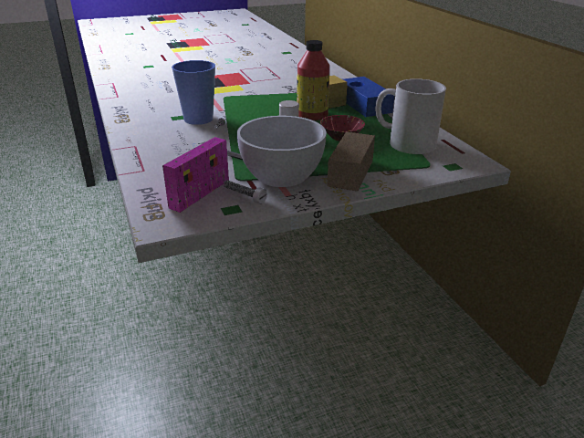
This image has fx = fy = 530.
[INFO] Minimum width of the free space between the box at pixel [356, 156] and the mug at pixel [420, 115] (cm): 6.6
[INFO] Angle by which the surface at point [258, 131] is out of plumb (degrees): 8
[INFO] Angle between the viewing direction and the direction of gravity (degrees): 58
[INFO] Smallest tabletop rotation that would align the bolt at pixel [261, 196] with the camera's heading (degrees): 56
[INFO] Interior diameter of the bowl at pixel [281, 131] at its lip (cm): 12.5
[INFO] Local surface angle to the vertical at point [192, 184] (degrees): 0
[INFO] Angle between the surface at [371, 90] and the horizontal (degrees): 0
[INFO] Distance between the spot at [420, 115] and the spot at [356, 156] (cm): 15.9
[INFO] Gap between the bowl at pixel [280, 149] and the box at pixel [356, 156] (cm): 1.3
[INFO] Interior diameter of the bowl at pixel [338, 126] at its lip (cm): 7.7
